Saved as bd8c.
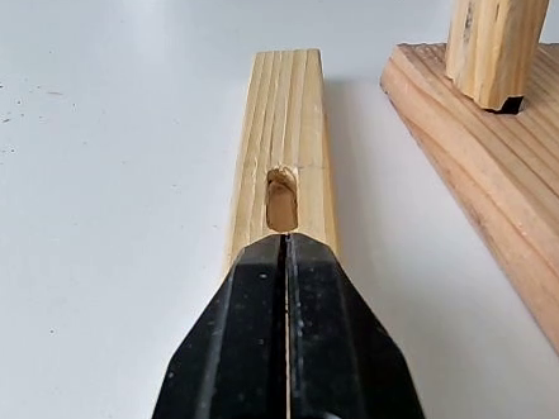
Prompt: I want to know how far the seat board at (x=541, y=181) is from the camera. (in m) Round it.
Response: around 0.14 m

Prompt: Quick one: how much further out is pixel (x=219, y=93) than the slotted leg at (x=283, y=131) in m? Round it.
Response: around 0.06 m

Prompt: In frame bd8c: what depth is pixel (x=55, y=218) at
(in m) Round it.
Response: around 0.14 m

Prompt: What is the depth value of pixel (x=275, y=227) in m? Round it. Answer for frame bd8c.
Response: around 0.12 m

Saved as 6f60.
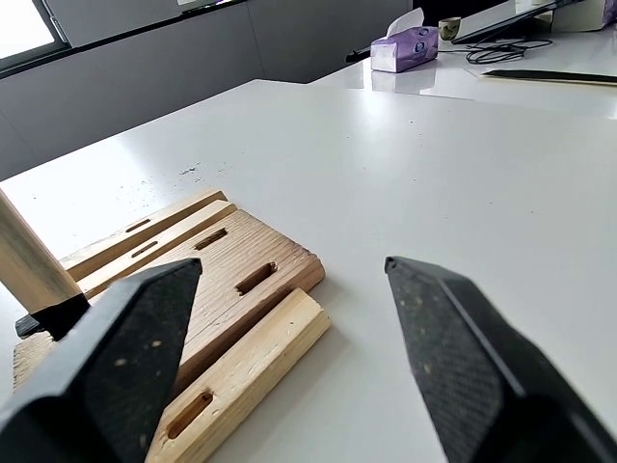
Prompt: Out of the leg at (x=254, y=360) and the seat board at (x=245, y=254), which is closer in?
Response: the leg

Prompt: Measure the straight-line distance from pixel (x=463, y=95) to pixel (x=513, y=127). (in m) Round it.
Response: around 0.15 m

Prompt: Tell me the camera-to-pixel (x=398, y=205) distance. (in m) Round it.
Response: around 0.30 m

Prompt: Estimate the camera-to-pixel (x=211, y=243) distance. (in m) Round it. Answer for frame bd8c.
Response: around 0.14 m

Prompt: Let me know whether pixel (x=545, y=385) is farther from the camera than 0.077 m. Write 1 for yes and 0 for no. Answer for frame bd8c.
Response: 1

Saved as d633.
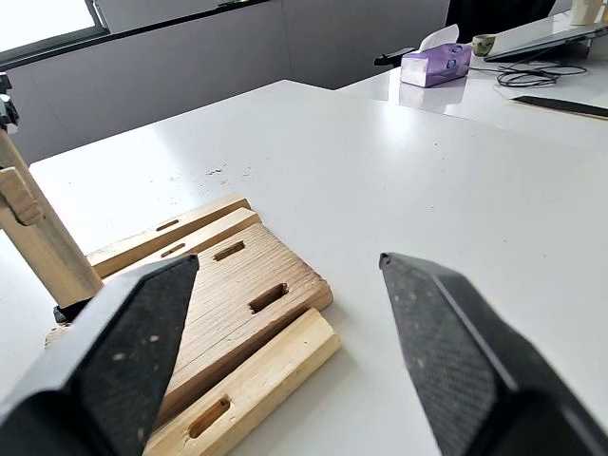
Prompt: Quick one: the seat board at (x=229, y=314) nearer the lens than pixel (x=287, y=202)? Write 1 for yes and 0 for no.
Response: 1

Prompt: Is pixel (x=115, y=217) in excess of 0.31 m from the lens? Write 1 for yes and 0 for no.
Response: 1

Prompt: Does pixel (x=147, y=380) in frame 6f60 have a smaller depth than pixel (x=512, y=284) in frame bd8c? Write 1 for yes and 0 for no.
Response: 1

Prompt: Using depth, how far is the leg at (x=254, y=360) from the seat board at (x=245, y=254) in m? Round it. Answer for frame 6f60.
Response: around 0.10 m

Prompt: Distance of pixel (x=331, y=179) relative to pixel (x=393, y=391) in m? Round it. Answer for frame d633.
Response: around 0.31 m

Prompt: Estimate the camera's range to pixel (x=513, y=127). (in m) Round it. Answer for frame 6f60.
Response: around 0.37 m

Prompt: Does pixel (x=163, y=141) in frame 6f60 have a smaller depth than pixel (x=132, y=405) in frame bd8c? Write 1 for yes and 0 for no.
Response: 0

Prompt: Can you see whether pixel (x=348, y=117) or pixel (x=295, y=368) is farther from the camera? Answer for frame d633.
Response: pixel (x=348, y=117)

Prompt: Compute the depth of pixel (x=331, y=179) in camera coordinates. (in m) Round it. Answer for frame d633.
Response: around 0.43 m

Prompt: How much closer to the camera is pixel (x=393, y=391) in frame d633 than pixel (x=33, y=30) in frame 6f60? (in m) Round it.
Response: 0.88 m

